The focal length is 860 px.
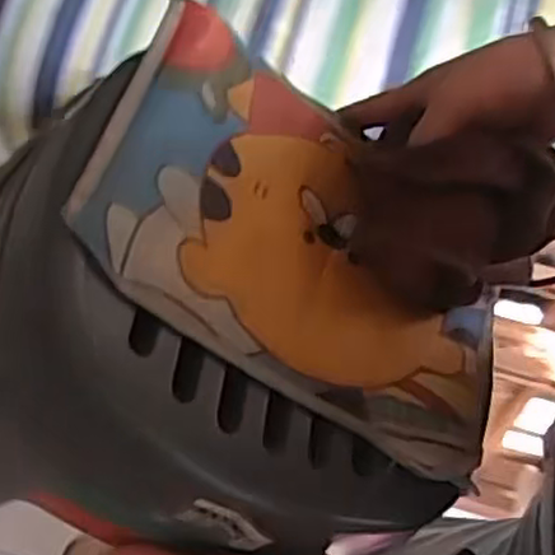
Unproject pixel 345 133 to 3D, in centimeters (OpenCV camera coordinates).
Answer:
(3.9, -8.1, 49.0)

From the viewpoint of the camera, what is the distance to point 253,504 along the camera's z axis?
386mm

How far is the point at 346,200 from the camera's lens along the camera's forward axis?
0.470 m

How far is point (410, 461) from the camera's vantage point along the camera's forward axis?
1.383 ft

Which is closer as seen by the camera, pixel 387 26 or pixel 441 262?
pixel 441 262

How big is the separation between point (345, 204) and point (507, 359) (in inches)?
23.08

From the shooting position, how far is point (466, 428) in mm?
438

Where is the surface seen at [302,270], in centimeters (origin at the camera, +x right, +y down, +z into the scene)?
(1.3, -0.3, 43.8)

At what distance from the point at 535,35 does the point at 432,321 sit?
6.15 inches

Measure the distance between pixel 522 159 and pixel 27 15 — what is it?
0.818 meters

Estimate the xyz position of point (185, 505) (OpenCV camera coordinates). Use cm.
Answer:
(-4.2, 10.4, 38.8)

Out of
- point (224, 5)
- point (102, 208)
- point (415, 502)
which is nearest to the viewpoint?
point (102, 208)

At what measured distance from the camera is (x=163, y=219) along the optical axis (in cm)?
38.8

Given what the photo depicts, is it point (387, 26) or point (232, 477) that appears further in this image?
point (387, 26)

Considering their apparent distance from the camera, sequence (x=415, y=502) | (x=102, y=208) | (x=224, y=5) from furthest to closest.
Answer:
(x=224, y=5), (x=415, y=502), (x=102, y=208)

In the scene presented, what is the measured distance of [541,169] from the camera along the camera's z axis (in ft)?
1.402

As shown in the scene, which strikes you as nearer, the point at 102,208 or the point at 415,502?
the point at 102,208

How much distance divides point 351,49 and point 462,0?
153 mm

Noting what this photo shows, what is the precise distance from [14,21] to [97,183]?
0.790m

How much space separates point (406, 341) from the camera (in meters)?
0.457

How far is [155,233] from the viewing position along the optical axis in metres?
0.384

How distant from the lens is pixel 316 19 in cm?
106.3
